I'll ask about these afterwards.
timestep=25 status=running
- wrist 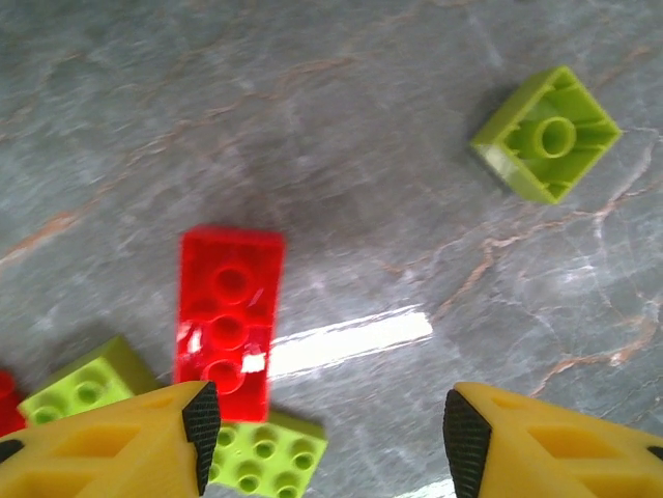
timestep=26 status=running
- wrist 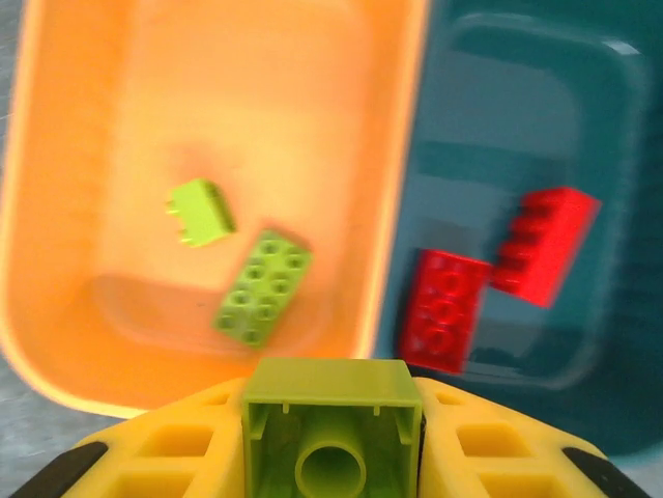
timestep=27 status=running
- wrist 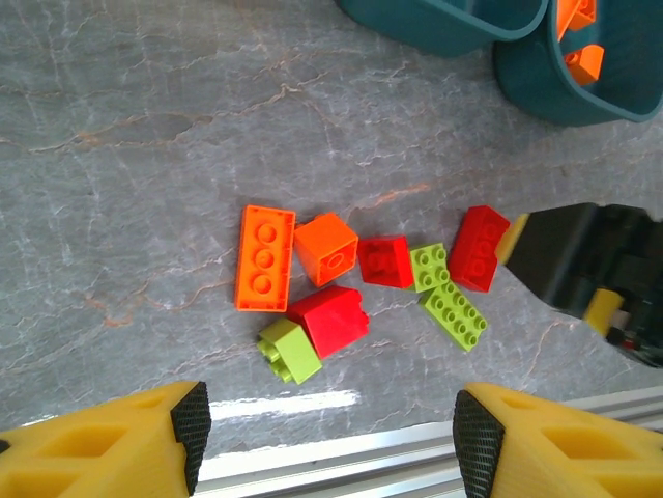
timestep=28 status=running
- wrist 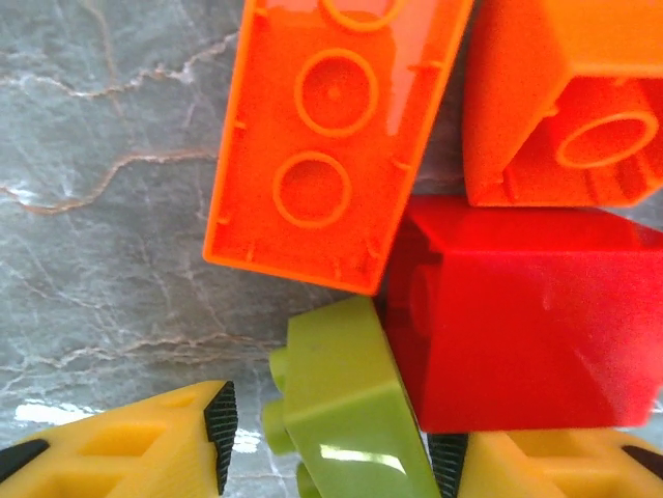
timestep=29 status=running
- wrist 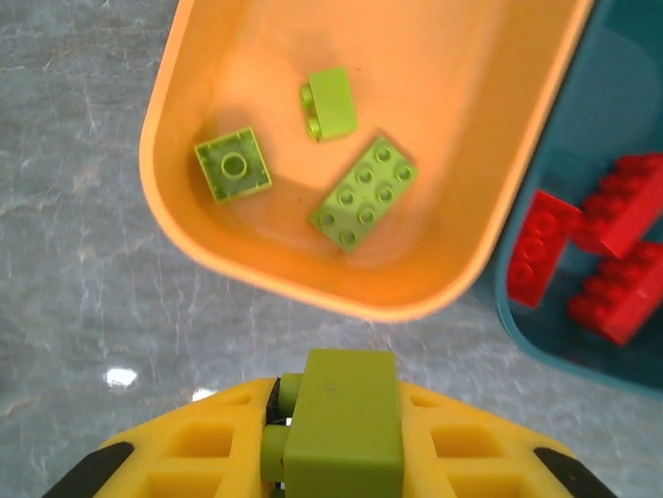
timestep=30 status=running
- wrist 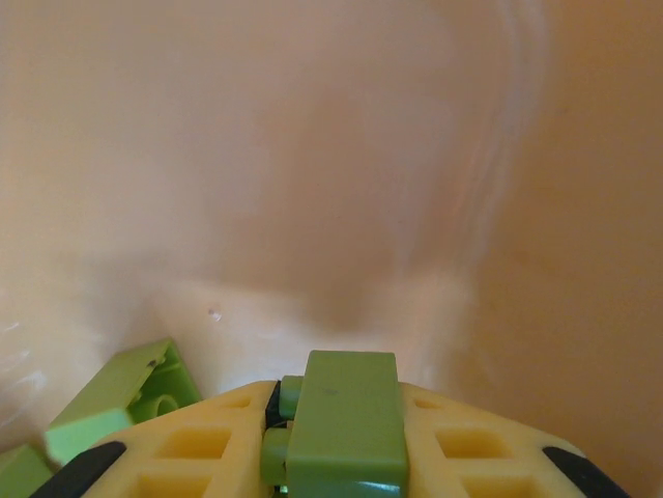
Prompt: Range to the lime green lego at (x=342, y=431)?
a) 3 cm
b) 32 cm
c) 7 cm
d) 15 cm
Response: c) 7 cm

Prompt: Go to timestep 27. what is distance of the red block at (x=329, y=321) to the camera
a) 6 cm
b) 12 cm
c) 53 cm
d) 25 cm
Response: d) 25 cm

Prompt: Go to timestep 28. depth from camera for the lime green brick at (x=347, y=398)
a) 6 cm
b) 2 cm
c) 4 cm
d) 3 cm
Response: a) 6 cm

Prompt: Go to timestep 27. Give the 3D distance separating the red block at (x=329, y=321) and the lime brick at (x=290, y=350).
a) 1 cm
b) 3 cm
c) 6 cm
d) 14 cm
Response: b) 3 cm

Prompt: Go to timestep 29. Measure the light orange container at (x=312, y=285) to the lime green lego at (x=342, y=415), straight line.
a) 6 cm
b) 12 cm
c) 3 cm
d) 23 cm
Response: b) 12 cm

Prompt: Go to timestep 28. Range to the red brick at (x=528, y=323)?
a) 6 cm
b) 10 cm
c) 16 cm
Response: a) 6 cm

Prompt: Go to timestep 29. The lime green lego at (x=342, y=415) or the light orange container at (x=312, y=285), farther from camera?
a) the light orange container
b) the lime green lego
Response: a) the light orange container

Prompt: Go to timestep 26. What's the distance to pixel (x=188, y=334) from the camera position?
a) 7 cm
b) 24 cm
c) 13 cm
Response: b) 24 cm

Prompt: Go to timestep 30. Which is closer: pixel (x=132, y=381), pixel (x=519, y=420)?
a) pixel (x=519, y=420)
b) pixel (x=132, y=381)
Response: b) pixel (x=132, y=381)

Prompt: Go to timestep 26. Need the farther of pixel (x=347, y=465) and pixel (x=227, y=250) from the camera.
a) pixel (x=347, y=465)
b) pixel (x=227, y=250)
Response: b) pixel (x=227, y=250)

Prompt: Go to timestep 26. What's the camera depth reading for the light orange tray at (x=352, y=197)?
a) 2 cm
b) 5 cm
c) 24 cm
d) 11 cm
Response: c) 24 cm

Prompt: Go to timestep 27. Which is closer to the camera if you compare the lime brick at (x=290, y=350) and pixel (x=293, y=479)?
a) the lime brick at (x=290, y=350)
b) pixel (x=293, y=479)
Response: a) the lime brick at (x=290, y=350)

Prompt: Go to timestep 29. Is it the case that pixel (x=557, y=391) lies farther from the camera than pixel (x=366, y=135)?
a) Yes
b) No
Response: a) Yes

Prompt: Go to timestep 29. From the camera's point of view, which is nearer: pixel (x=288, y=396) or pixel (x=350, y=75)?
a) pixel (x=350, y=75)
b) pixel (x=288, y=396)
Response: b) pixel (x=288, y=396)

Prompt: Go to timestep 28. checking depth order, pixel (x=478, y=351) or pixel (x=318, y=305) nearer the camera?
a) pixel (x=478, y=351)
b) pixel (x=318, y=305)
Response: a) pixel (x=478, y=351)

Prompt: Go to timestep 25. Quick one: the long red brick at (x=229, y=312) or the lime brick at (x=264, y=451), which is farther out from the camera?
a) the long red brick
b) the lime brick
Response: b) the lime brick

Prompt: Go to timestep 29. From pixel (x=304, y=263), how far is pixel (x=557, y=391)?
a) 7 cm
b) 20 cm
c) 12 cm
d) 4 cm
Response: b) 20 cm

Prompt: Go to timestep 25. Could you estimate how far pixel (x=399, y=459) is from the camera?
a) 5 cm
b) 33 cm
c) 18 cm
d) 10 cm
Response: c) 18 cm

